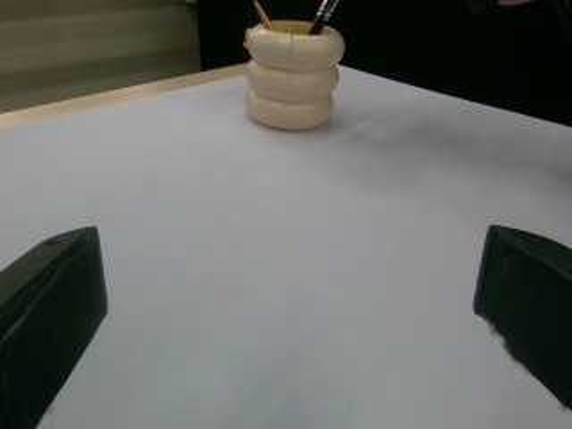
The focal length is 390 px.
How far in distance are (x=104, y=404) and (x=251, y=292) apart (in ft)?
0.319

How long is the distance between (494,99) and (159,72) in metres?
1.442

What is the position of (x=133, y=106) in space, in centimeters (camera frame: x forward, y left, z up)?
(45.1, 18.4, 13.0)

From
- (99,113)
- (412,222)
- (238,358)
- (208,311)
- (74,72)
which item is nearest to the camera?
(238,358)

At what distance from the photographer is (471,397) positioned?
19.4cm

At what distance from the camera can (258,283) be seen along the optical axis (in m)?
0.239

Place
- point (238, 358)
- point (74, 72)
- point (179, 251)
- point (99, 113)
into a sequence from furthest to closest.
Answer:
point (74, 72)
point (99, 113)
point (179, 251)
point (238, 358)

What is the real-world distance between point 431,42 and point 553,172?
0.614 metres

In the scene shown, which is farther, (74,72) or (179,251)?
(74,72)

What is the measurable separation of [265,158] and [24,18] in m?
1.386

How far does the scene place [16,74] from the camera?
1296mm

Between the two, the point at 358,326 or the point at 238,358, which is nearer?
the point at 238,358

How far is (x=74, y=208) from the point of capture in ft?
0.908

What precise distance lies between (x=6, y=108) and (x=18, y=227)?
1402 mm

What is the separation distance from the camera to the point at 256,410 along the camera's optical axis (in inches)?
6.83

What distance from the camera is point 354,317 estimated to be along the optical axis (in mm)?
226

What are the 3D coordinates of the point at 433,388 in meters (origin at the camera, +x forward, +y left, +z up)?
(0.195, -0.071, -0.085)

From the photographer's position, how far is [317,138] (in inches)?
16.69

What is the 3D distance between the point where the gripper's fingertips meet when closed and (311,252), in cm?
15.6

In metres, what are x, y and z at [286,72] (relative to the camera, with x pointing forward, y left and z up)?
(0.394, 0.000, 0.144)

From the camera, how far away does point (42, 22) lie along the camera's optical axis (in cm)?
129.5

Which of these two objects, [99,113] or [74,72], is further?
[74,72]

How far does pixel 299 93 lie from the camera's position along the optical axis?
15.88 inches

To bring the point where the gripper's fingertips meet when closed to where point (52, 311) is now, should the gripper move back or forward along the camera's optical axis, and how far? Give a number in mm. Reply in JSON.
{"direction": "back", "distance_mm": 49}

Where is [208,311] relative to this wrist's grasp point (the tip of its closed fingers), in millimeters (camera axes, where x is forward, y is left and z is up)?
(101, 43, -47)

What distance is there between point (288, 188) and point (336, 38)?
17.8 cm

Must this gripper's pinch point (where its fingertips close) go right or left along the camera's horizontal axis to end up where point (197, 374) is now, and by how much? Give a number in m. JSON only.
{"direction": "left", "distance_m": 0.042}
